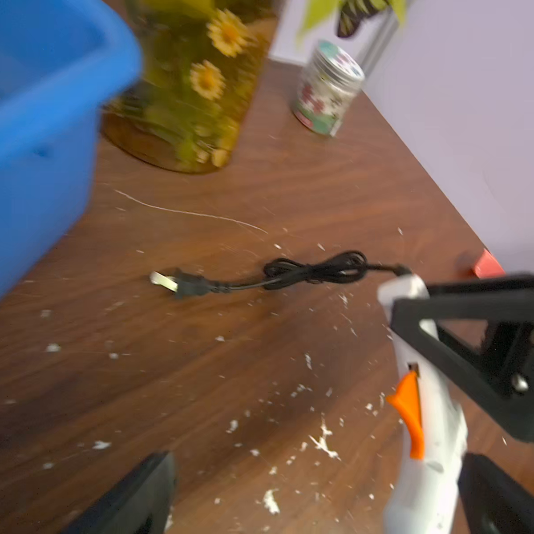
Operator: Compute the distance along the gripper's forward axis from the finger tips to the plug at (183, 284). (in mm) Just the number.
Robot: 152
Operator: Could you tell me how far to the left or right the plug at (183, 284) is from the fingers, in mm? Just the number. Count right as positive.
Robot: -102
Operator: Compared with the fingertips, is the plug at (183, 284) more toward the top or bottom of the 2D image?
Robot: top
